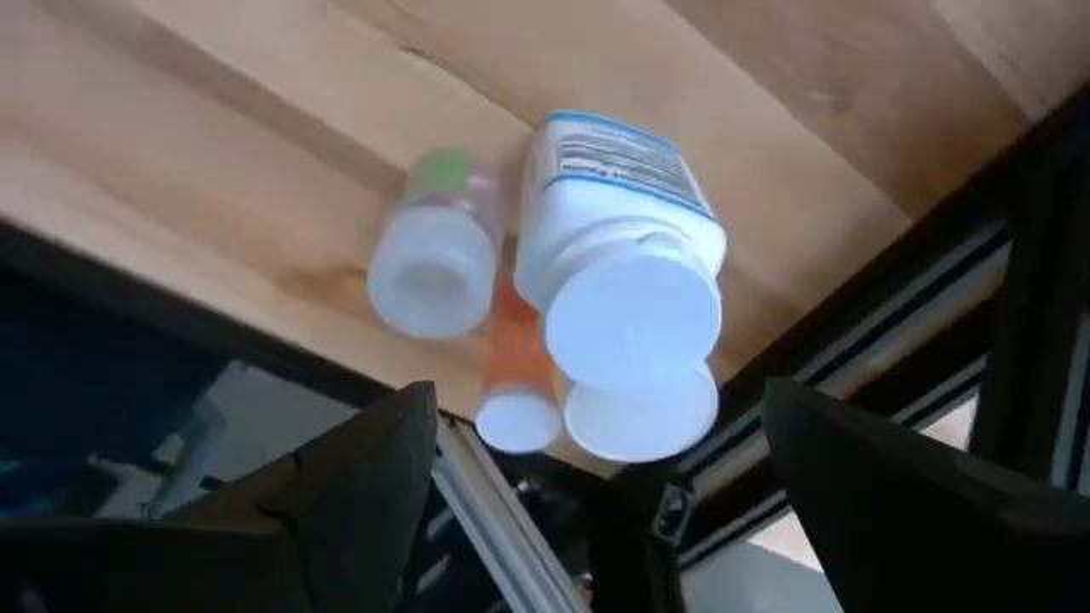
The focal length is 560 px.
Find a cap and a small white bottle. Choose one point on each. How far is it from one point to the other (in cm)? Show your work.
Cap: at (634, 307), depth ≈ 12.4 cm
Small white bottle: at (436, 252), depth ≈ 14.7 cm
Difference in the image plane ≈ 5.1 cm
Depth difference = 14.7 - 12.4 = 2.3 cm
Distance = sqrt(difference in the image plane^2 + depth difference^2) = sqrt(5.1^2 + 2.3^2) = 5.6 cm
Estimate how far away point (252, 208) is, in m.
0.193
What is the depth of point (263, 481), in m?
0.066
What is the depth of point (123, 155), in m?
0.179
